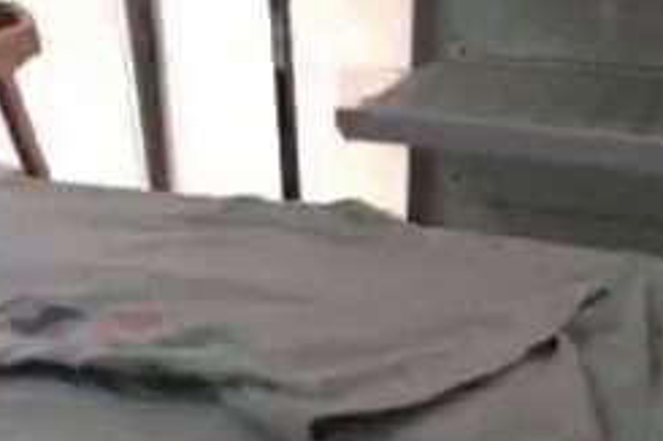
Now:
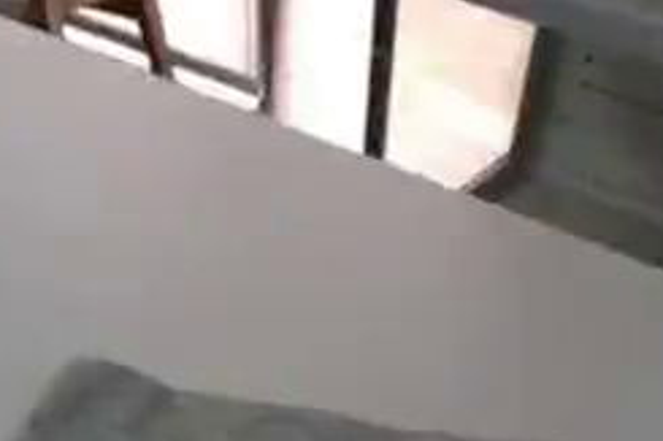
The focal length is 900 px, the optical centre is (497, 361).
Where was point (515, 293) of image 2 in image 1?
[454, 262]
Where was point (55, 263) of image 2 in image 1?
[144, 287]
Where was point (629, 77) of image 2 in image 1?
[497, 186]
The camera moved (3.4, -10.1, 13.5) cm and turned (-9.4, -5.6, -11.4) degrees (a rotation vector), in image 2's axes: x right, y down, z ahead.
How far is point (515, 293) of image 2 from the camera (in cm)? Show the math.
In image 1: (454, 262)
Lens distortion: small
With the camera's turn undone = (454, 262) rotated by (9.4, 5.6, 11.4) degrees = (578, 111)
Parallax in y = 111 − 293 = -182 px
Pixels from centre = 111 − 361 = -250 px
Depth = (focal length × move down − pixels from centre × move ahead) / parallax = (900 × (-10.1) − (-250) × 13.5) / (-182) = (-9090 − (-3375)) / (-182) = -5715 / (-182) = 31.4 cm
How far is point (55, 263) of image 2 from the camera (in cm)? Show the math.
In image 1: (144, 287)
Lens distortion: small
With the camera's turn undone = (144, 287) rotated by (9.4, 5.6, 11.4) degrees = (268, 80)
Parallax in x = 268 − 55 = 213 px
Pixels from centre = 268 − 497 = -229 px
Depth = (focal length × move right − pixels from centre × move ahead) / parallax = (900 × 3.4 − (-229) × 13.5) / 213 = (3060 − (-3091.5)) / 213 = 6151.5 / 213 = 28.9 cm
